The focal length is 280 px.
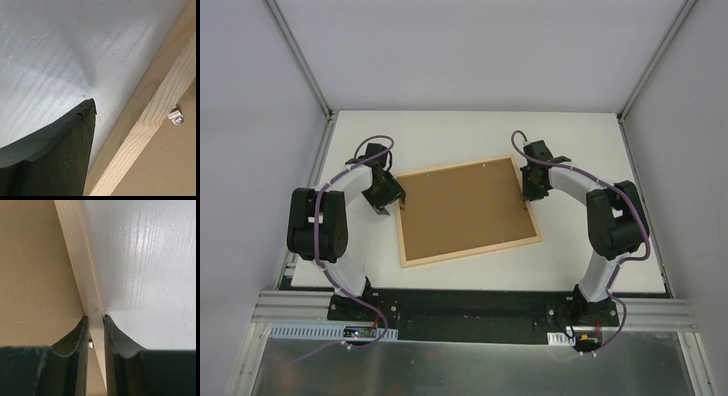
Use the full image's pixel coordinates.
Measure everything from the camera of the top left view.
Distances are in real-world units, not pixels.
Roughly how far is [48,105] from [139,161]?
8.0 centimetres

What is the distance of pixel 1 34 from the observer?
12.5cm

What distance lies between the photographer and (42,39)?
126 millimetres

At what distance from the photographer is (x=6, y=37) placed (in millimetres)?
126

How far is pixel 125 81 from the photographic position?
5.70 inches

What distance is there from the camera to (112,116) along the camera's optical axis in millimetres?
164

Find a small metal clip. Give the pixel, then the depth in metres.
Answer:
(175, 117), 0.164 metres

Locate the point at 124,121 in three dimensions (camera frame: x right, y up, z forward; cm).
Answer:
(1.5, -1.3, 15.7)

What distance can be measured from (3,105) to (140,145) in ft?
0.254

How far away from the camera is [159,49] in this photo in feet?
0.436

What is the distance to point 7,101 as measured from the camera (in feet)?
0.499

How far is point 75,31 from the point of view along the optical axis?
12.3 cm

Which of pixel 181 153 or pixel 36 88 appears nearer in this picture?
pixel 36 88

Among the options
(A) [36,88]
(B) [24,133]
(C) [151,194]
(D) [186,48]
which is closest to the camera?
(D) [186,48]

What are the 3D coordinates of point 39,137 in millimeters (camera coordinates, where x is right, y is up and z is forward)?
(-19, -13, 96)

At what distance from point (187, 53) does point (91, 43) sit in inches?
1.76

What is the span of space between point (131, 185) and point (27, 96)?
115 millimetres

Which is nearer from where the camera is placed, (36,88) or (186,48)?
(186,48)
